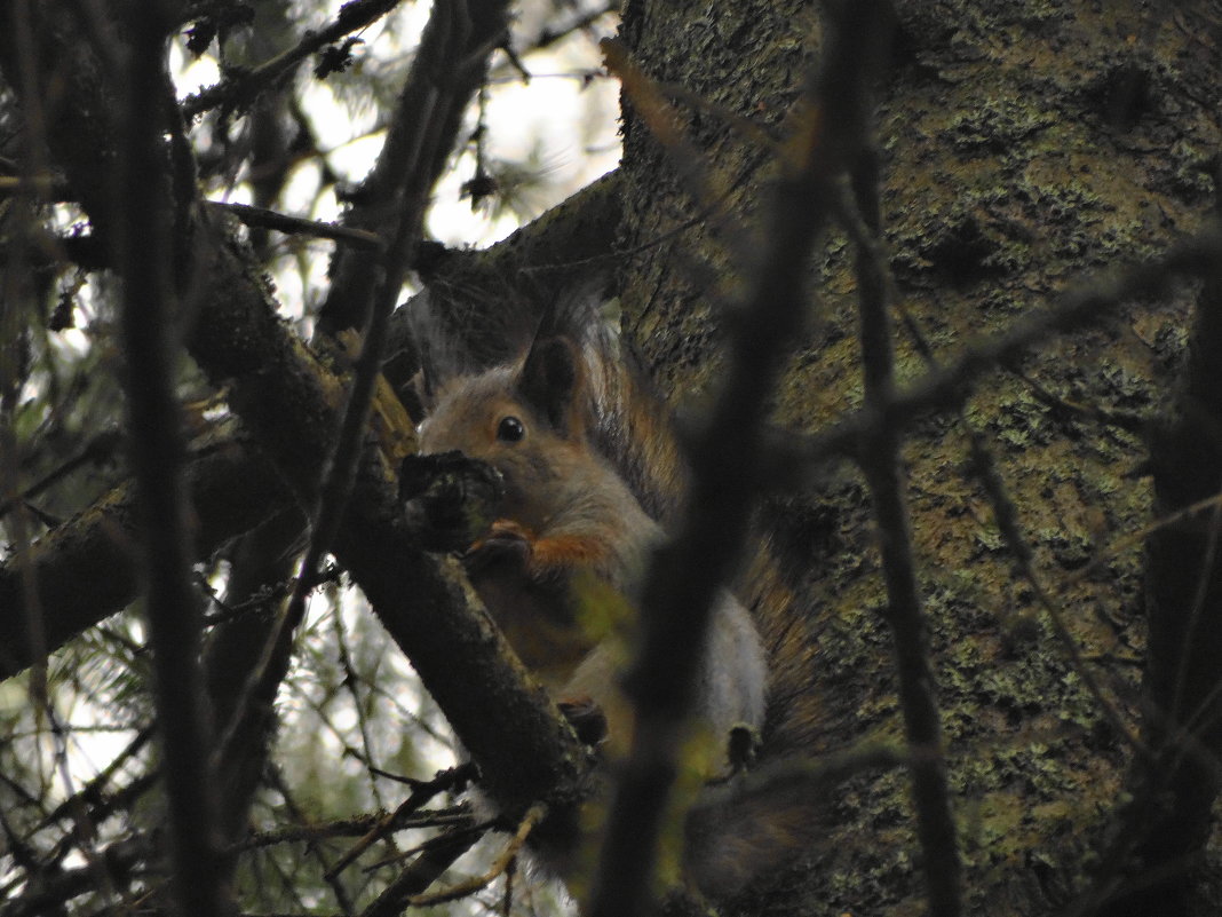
Would the squirrel make it through a 10 centimetres-wide passage? Write 1 for yes and 0 for no.

1

please estimate depth for the squirrel
In cm, please. A rough figure will do. Don't use digits.

Sixty-six centimetres.

